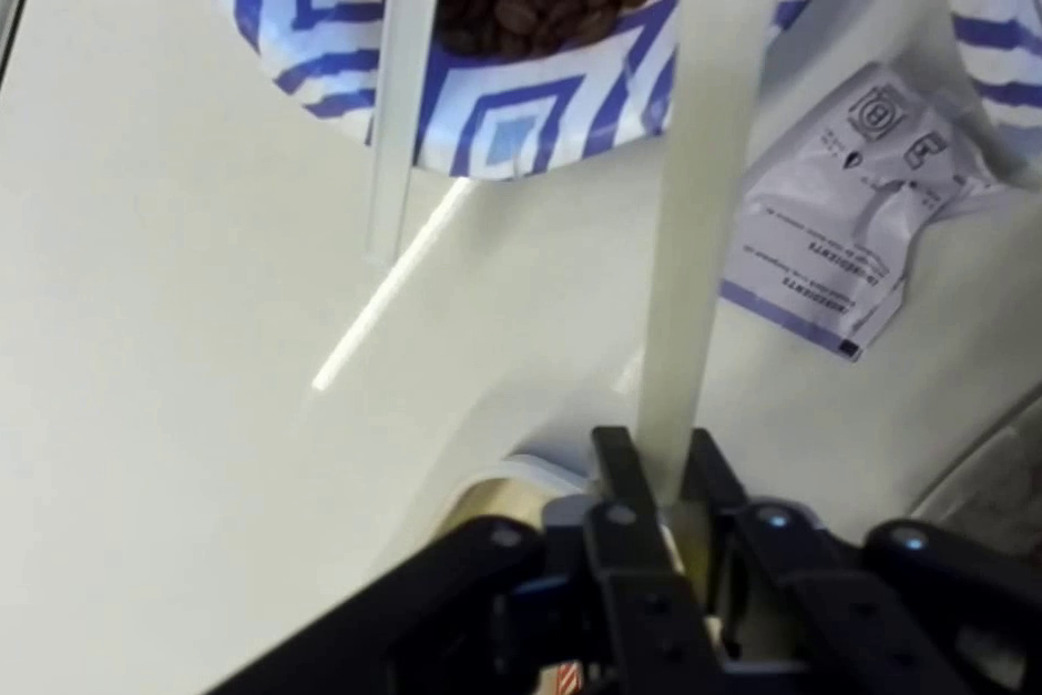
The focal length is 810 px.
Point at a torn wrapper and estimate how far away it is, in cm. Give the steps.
Location: (839, 210)
Edge pixels: (757, 315), (937, 108)
Span in the image = sqrt((937 - 757)^2 + (315 - 108)^2) = 274 px
True span ≈ 7.1 cm
Depth = focal length * true span / span in the image = 810 * 7.1 / 274 = 21.0 cm
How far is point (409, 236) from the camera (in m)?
0.249
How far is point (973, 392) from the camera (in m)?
0.260
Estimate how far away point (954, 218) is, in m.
0.228
